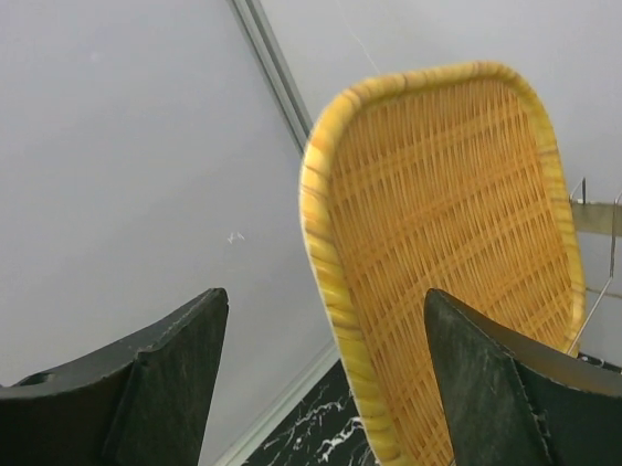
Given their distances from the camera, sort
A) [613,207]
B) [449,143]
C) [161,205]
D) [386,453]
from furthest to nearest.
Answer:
[161,205] → [613,207] → [449,143] → [386,453]

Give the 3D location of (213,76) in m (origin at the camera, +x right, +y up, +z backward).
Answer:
(-0.137, 0.221, -0.621)

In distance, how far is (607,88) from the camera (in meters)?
0.358

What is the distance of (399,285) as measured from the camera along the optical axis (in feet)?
0.632

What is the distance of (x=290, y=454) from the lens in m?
0.654

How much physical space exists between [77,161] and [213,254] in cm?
22.6

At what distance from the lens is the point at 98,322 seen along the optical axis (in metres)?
0.591

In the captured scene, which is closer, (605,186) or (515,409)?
(515,409)

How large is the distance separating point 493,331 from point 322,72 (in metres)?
0.565

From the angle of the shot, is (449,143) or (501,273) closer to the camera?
(449,143)

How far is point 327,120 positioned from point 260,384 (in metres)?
0.697

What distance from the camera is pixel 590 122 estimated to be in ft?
1.260

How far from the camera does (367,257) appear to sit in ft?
0.585

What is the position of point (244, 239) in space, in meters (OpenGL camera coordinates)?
(-0.106, -0.010, -0.702)

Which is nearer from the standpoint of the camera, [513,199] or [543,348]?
[543,348]

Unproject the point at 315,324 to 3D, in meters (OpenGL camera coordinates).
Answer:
(0.009, -0.176, -0.833)

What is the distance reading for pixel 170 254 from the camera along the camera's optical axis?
24.94 inches

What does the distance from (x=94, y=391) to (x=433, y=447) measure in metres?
0.161

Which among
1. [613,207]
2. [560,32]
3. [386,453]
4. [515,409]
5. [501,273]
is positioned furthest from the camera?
[560,32]

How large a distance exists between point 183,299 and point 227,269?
8.0cm

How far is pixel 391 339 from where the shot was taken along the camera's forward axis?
0.600 feet

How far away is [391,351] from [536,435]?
113 mm

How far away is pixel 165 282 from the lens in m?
0.636
